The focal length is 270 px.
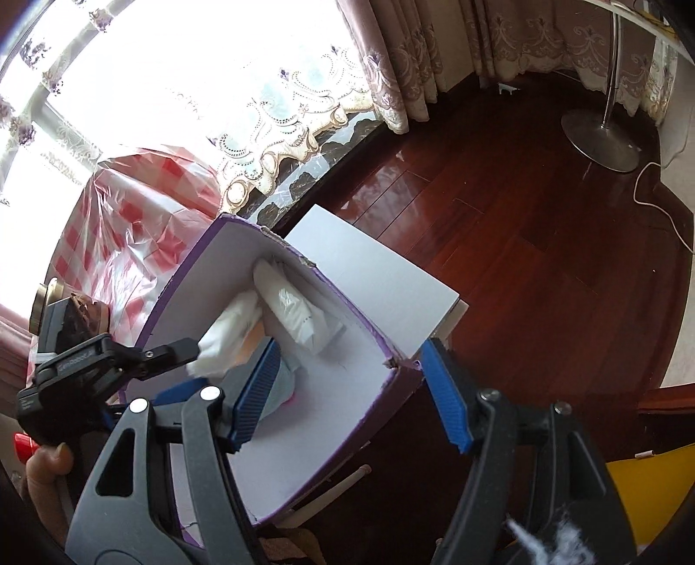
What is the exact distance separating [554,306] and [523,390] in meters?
0.264

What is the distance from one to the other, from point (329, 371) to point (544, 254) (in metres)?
0.785

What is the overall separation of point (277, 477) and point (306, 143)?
1008 mm

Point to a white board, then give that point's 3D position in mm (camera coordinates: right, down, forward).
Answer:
(369,278), at (22, 9, 301)

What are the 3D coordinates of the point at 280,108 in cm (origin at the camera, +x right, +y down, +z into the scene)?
(-24.6, -57.4, 80.0)

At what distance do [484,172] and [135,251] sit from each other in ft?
3.540

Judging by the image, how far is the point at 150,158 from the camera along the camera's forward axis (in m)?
0.394

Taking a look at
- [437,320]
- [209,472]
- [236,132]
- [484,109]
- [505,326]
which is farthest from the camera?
[484,109]

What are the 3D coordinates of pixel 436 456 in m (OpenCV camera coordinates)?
(0.245, 0.529, 0.602)

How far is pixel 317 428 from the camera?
25.4 centimetres

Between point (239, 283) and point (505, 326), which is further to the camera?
point (505, 326)

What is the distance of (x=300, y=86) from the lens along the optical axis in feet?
2.718

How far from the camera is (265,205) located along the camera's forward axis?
3.596 ft

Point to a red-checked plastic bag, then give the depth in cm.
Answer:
(130, 226), 32.0 cm

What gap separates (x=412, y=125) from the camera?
3.604 feet

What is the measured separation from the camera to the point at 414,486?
58.1 cm

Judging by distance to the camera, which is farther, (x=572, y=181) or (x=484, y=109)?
(x=484, y=109)

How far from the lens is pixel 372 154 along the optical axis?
1.118 m

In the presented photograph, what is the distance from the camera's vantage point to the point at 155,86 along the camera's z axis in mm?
494
